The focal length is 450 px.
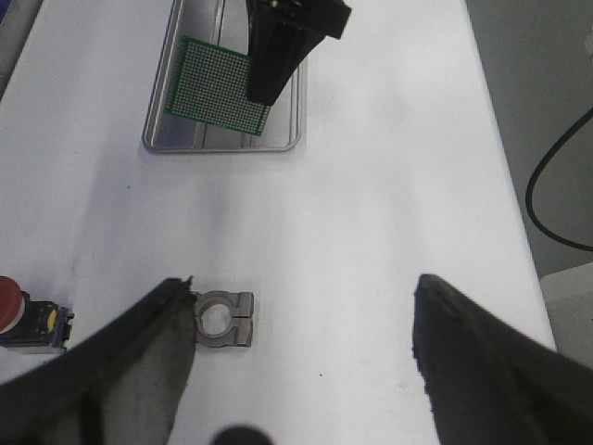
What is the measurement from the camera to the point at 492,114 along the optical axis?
0.423m

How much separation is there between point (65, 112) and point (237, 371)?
0.306 metres

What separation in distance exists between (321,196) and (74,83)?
28.5 cm

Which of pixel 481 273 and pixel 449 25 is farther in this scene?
pixel 449 25

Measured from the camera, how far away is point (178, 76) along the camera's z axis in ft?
1.021

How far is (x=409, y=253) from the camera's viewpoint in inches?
14.23

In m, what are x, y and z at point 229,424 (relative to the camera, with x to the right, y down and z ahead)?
(-0.046, 0.150, 0.309)

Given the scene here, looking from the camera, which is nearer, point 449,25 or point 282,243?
point 282,243

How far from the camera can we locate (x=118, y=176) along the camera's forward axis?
1.348ft

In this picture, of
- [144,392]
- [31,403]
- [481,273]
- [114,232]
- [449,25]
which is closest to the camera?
[31,403]

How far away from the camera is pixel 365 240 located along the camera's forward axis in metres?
0.369

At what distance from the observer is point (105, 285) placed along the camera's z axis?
36.1cm

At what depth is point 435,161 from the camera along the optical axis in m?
0.402

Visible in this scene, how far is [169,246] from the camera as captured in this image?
376mm

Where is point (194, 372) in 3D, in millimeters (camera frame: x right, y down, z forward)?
(-74, 121, 326)

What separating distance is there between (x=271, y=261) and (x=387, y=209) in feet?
0.351

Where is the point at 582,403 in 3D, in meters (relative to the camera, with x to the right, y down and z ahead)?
(0.039, 0.027, 0.062)

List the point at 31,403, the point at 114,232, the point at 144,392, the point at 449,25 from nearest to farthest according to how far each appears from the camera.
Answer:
the point at 31,403 → the point at 144,392 → the point at 114,232 → the point at 449,25

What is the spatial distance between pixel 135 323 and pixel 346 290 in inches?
10.75

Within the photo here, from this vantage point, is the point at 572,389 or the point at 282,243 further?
the point at 282,243

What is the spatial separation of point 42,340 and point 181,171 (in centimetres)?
17.2

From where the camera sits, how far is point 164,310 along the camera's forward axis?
0.316 ft

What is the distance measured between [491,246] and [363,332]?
12.4 cm
